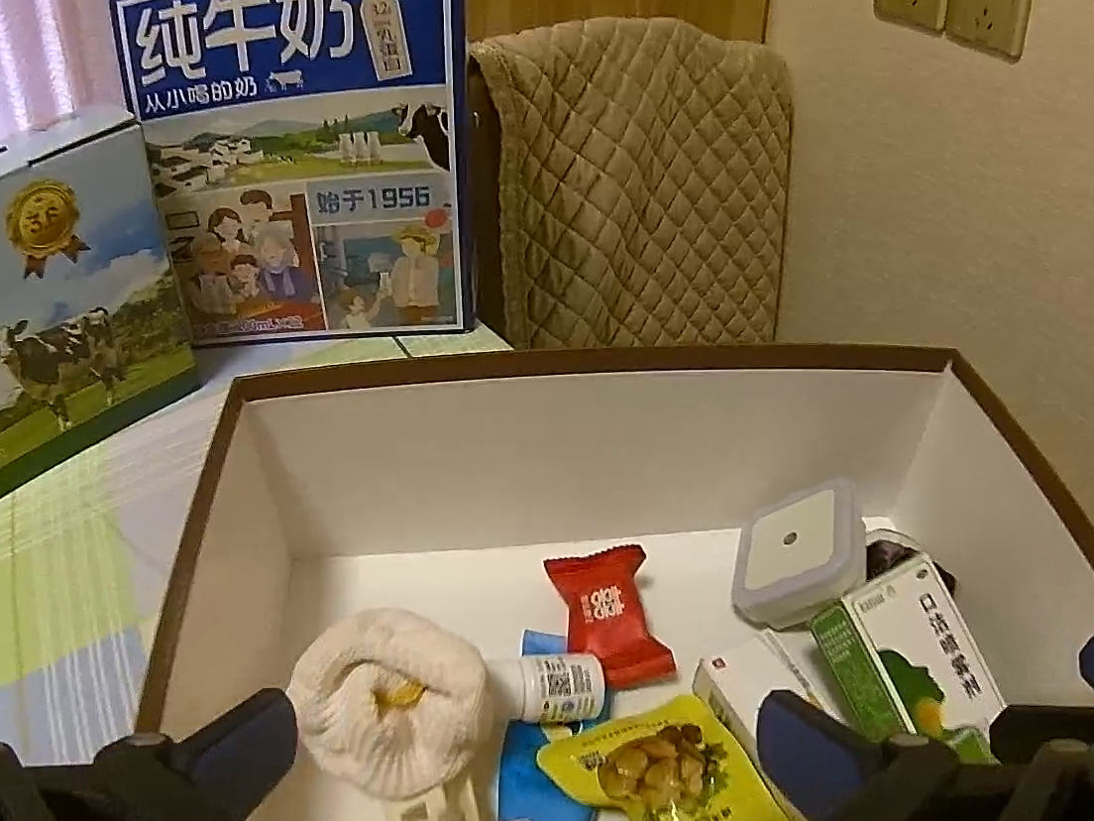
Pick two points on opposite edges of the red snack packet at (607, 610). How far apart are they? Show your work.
Real size: about 6.5 cm
Endpoints: (592, 553), (629, 689)
Size in pixels = sqrt((629 - 592)^2 + (689 - 553)^2) = 141 px
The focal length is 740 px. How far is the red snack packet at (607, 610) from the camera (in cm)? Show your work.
Distance = focal length * real size / size in pixels = 740 * 6.5 / 141 = 34.1 cm
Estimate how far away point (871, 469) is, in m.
0.368
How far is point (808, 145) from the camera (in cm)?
72.8
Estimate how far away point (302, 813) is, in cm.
28.0
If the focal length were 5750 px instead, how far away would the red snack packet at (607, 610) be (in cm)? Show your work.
Distance = focal length * real size / size in pixels = 5750 * 6.5 / 141 = 265.1 cm
